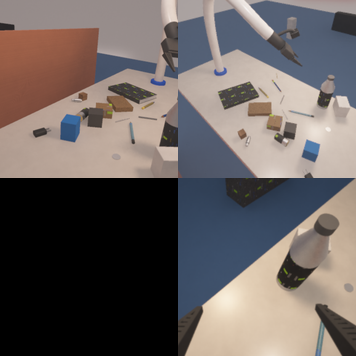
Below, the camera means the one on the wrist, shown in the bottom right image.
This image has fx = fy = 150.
the bottle along-axis offset from the jaw tips: 13.3 cm
the bottle left-right offset from the fingertips: right 8.4 cm
fingertip closer (the coin or the pen): the pen
